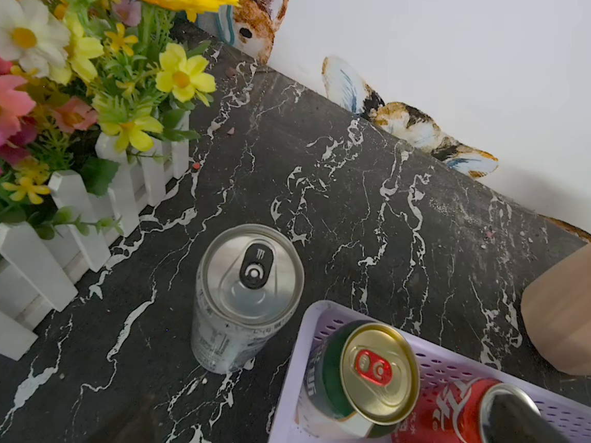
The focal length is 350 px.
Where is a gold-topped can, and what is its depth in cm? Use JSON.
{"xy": [358, 395], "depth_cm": 20.4}
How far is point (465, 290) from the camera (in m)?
0.414
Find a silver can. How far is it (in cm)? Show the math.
Position in the image: (248, 277)
Opposite edges: (195, 295), (297, 304)
Span in the image = sqrt((297 - 195)^2 + (304 - 295)^2) = 102 px
Real span: about 5.2 cm
Depth = focal length * real span / span in the image = 350 * 5.2 / 102 = 17.8 cm
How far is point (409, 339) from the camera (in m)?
0.269
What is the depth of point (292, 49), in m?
0.479
